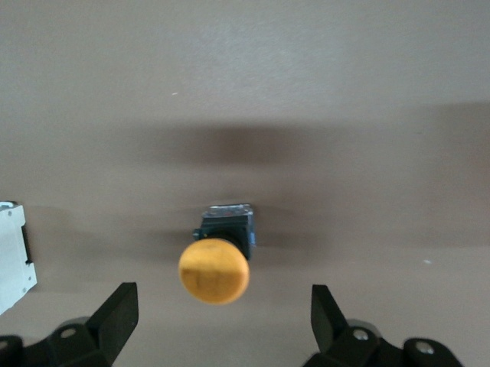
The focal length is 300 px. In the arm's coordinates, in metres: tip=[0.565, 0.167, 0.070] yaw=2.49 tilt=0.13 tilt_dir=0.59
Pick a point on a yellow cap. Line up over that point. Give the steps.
Yellow cap: pixel (213, 267)
Going straight down, the gripper lands at: (227, 292)
Gap right in the picture ~ -0.008 m
Gap up in the picture ~ 0.017 m
Picture right, in the arm's axes = (cos(yaw), sin(yaw)) = (cos(2.49), sin(2.49)) = (-0.795, 0.606)
Picture up, in the arm's axes = (-sin(yaw), cos(yaw)) = (-0.606, -0.795)
Move = gap right * picture right + gap up * picture up = -0.008 * (-0.795, 0.606) + 0.017 * (-0.606, -0.795) = (-0.004, -0.018) m
Goal = tip + move = (0.565, 0.167) + (-0.004, -0.018) = (0.561, 0.149) m
Distance to move = sqrt((-0.004)**2 + (-0.018)**2) = 0.018 m
Already lined up (within 0.02 m)? 0.018 < 0.02, so yes
